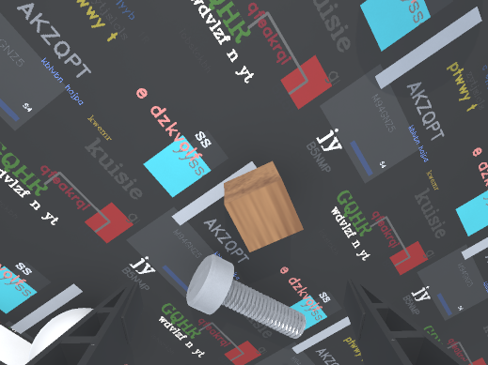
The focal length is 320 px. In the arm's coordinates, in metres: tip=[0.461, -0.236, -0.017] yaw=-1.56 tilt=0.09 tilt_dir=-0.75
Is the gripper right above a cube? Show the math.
Cube: pixel (260, 206)
Where the gripper would land: (235, 205)
Gap right in the image ~ 0.015 m
Gap up in the image ~ -0.001 m
Image right, in the arm's axes = (cos(yaw), sin(yaw)) = (cos(-1.56), sin(-1.56)) = (0.011, -1.000)
Image up, in the arm's axes = (-sin(yaw), cos(yaw)) = (1.000, 0.011)
Move = gap right * image right + gap up * image up = 0.015 * (0.011, -1.000) + (-0.001) * (1.000, 0.011) = (-0.001, -0.015) m
Target = tip + move = (0.461, -0.236) + (-0.001, -0.015) = (0.460, -0.251) m
Distance to move = sqrt((-0.001)**2 + (-0.015)**2) = 0.015 m
Lined up (within 0.02 m)? 0.015 < 0.02, so yes
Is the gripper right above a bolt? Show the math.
Bolt: pixel (240, 297)
Where the gripper would land: (235, 205)
Gap right in the image ~ 0.002 m
Gap up in the image ~ -0.077 m
Image right, in the arm's axes = (cos(yaw), sin(yaw)) = (cos(-1.56), sin(-1.56)) = (0.011, -1.000)
Image up, in the arm's axes = (-sin(yaw), cos(yaw)) = (1.000, 0.011)
Move = gap right * image right + gap up * image up = 0.002 * (0.011, -1.000) + (-0.077) * (1.000, 0.011) = (-0.077, -0.003) m
Target = tip + move = (0.461, -0.236) + (-0.077, -0.003) = (0.384, -0.239) m
Distance to move = sqrt((-0.077)**2 + (-0.003)**2) = 0.077 m
Lined up (within 0.02 m)? 0.077 >= 0.02, so no
